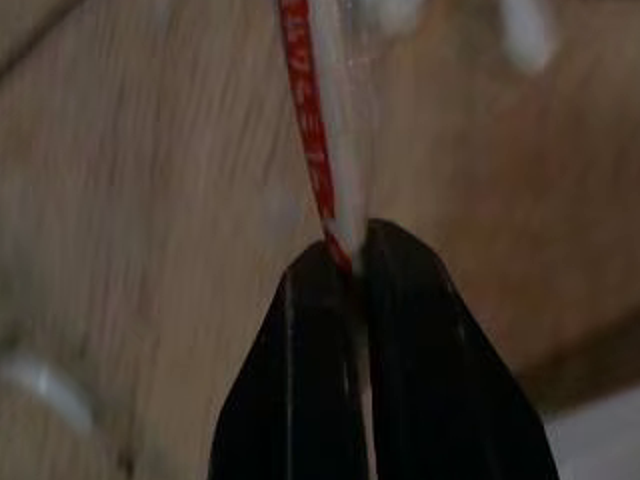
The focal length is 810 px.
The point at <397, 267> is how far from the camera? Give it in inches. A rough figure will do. 3 inches
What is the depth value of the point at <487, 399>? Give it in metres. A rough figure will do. 0.07 metres
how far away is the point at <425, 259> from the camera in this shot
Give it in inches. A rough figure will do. 4 inches
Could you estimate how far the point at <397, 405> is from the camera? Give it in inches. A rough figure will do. 3 inches
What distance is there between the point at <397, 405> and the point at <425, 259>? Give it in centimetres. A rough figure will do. 2 centimetres
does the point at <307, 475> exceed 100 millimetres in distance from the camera no
